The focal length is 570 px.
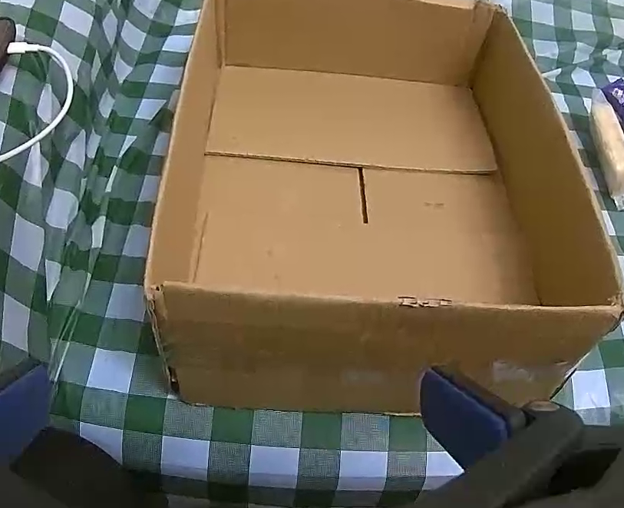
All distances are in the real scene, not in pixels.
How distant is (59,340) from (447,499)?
37.6 centimetres

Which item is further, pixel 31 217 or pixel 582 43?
pixel 582 43

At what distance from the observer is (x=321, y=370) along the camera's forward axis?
13.37 inches

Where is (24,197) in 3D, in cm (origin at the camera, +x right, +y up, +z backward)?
(-19.8, 3.9, -35.8)

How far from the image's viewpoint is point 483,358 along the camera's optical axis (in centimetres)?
33.0

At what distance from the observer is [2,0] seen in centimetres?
39.8

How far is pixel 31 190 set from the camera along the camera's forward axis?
0.37m

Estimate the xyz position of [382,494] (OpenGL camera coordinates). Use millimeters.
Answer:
(53, -167, -373)

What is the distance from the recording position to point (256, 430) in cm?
37.9

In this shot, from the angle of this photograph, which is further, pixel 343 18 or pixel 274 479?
pixel 343 18

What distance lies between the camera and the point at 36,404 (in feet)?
0.40

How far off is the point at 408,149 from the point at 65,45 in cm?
31.6

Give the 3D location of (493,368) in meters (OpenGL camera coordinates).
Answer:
(0.115, -0.072, -0.342)

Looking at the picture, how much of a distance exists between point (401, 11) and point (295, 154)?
0.18 m

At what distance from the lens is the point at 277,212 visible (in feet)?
1.48

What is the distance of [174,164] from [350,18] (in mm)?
269

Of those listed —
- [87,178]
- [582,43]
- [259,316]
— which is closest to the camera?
[259,316]

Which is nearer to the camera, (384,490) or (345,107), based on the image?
(384,490)

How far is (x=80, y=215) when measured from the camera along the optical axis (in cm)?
44.1

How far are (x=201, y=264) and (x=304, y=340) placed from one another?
131 millimetres

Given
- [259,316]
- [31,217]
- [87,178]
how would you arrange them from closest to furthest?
[259,316]
[31,217]
[87,178]

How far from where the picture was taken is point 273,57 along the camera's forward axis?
550 mm
